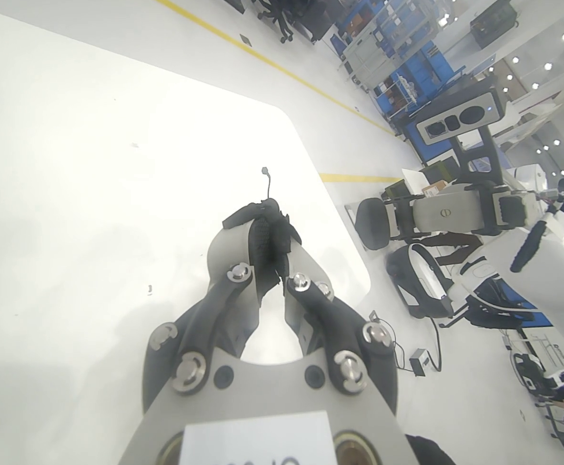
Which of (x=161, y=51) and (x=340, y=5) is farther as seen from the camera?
(x=340, y=5)

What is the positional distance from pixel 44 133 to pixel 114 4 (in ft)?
5.675

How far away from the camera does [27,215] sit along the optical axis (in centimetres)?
20.0

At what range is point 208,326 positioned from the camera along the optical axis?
0.231 ft

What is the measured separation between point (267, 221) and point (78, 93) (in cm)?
35.9

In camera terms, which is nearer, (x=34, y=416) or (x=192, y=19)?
(x=34, y=416)

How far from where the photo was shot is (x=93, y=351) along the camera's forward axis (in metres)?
0.200

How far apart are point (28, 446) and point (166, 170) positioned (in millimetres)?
303

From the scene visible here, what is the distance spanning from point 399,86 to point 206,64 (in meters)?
5.410

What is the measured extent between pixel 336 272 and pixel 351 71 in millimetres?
5644

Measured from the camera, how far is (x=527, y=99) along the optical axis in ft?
15.023

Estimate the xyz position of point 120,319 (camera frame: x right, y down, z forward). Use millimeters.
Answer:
(-171, 92, 221)

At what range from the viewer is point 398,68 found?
4713mm

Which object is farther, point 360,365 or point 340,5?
point 340,5

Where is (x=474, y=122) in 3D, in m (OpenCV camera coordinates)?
(0.187, -0.108, 0.211)

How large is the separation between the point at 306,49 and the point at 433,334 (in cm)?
434.3

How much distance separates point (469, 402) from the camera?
91.78 inches

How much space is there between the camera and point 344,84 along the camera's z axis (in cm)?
411.1

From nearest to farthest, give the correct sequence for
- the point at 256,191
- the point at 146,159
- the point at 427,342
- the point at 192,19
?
the point at 146,159, the point at 256,191, the point at 192,19, the point at 427,342

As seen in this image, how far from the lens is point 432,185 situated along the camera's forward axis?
191.6 cm

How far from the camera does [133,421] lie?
0.202m

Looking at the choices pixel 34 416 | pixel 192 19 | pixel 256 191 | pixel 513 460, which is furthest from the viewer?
pixel 513 460

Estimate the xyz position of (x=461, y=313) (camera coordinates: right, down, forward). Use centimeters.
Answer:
(207.5, 94.3, 258.1)
